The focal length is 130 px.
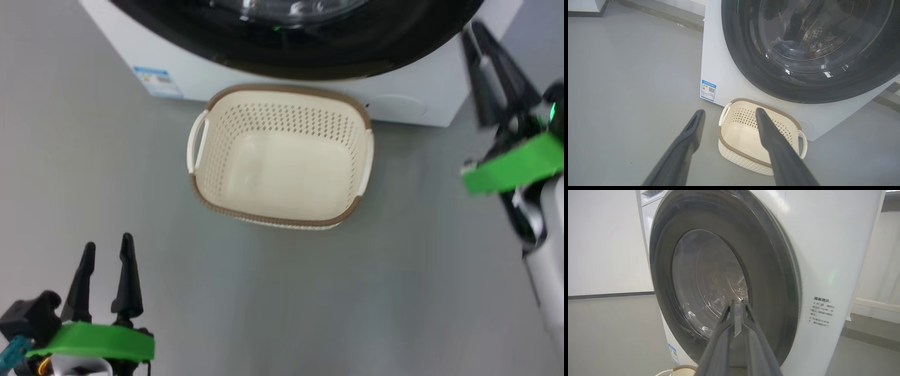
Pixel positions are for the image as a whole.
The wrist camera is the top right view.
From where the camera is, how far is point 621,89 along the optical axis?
20.76 inches

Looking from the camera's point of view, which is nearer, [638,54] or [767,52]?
[767,52]

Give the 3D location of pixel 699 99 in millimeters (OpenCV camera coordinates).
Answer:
(-161, 43, 586)

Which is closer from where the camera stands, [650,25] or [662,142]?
[662,142]

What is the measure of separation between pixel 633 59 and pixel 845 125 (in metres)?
1.248

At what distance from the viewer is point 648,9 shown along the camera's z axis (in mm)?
1020

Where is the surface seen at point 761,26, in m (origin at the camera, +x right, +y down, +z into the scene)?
(0.075, -0.176, 0.340)

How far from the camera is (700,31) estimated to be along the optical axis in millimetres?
1021

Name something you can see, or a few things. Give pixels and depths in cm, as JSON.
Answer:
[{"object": "washing machine door", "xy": [739, 59], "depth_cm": 36.9}]

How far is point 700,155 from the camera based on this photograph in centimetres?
42.2

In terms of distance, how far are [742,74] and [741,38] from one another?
0.108 meters

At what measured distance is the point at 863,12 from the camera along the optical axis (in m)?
0.256

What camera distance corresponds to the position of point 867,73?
0.944 feet

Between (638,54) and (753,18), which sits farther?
(638,54)

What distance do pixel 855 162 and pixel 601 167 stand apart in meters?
0.948

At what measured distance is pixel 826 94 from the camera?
0.342 meters

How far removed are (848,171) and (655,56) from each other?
3.597ft

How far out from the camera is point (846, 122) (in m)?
0.723
